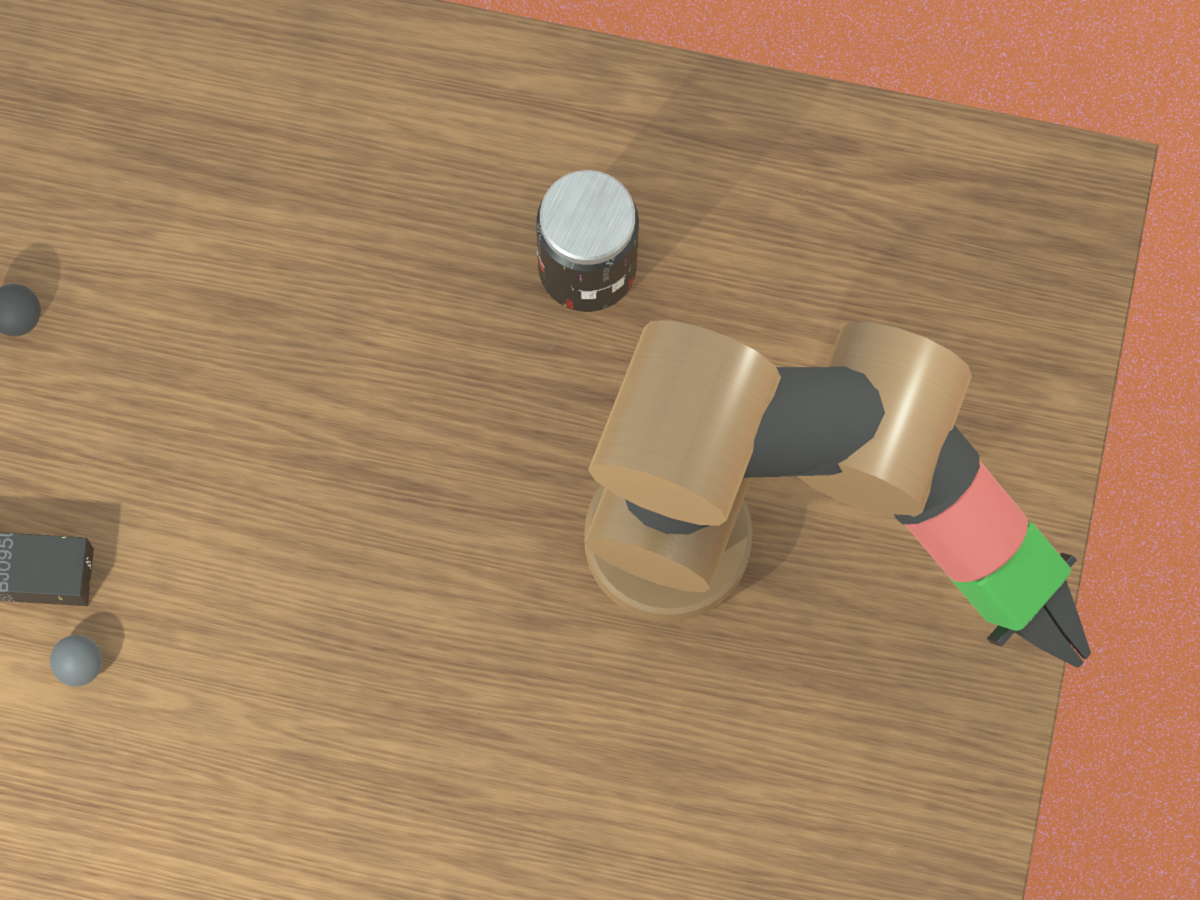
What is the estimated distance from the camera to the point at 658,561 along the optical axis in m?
2.399

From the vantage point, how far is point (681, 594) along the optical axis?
2.525 metres

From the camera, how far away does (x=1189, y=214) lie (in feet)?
11.836

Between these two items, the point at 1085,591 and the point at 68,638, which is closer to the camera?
the point at 68,638

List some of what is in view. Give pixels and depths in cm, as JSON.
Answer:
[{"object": "jar", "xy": [587, 241], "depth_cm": 249.7}]

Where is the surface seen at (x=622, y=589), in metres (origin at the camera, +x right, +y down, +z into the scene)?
(0.018, 0.109, 2.525)

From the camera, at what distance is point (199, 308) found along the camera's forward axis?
261.9cm

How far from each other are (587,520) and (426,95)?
39.4 centimetres

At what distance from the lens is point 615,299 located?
2605 millimetres

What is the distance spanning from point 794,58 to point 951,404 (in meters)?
1.401

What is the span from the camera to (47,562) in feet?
8.279

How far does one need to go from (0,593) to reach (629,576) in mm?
493

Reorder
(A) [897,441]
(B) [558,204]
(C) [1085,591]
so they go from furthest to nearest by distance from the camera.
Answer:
(C) [1085,591]
(B) [558,204]
(A) [897,441]

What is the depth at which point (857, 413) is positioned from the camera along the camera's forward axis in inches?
89.38

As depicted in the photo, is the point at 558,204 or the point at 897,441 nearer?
the point at 897,441

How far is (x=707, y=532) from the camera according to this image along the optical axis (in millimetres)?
2396

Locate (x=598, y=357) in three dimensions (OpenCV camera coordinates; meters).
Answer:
(-0.001, -0.075, 2.610)

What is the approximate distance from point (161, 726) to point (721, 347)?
61.9 centimetres
